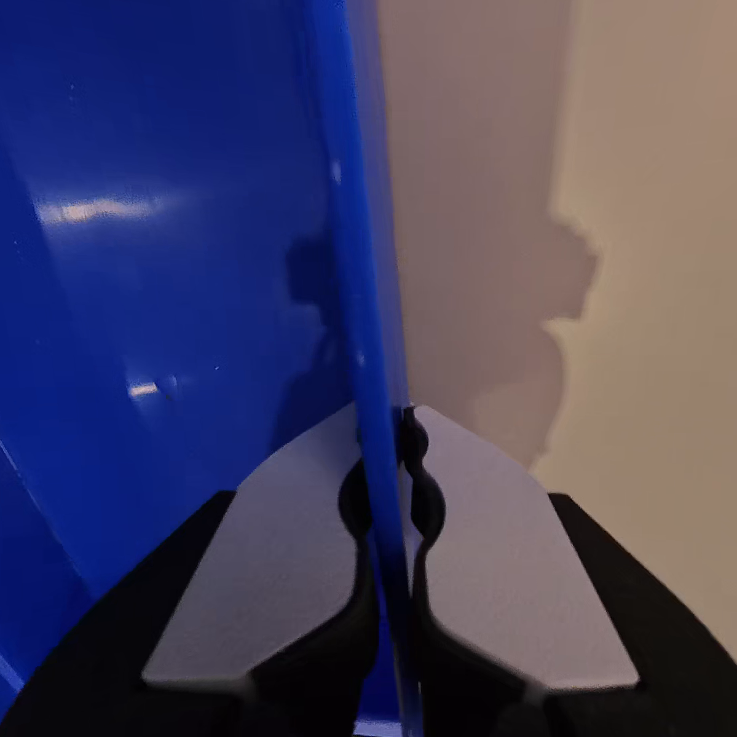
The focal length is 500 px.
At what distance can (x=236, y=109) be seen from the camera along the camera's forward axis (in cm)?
15.7

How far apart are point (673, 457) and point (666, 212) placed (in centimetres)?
8.4

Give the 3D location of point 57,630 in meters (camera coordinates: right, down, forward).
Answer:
(-0.154, 0.133, 0.235)

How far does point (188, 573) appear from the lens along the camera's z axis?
0.242ft

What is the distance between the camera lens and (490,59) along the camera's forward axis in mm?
144

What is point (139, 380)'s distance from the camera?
0.198 m

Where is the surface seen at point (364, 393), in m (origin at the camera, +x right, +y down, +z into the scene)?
(0.000, 0.005, 0.083)

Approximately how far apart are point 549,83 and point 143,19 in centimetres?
10.9

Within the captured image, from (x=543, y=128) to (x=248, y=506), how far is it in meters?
0.127

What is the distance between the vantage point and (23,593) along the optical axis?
224 mm

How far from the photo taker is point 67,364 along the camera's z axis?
0.200 m

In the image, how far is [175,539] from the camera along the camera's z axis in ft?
0.265

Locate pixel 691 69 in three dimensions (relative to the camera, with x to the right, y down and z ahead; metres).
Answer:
(0.082, -0.072, 0.135)

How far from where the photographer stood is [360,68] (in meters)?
0.076

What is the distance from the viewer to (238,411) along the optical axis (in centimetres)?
19.5

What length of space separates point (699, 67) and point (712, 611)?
20.0 cm
